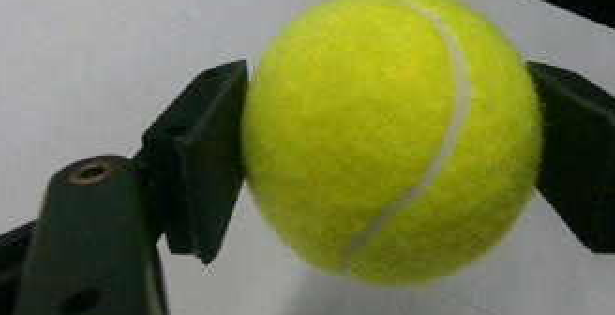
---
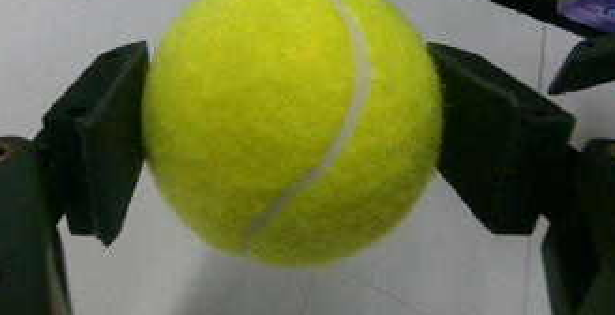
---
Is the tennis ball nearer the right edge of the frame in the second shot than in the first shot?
No
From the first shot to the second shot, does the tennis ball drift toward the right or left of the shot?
Left
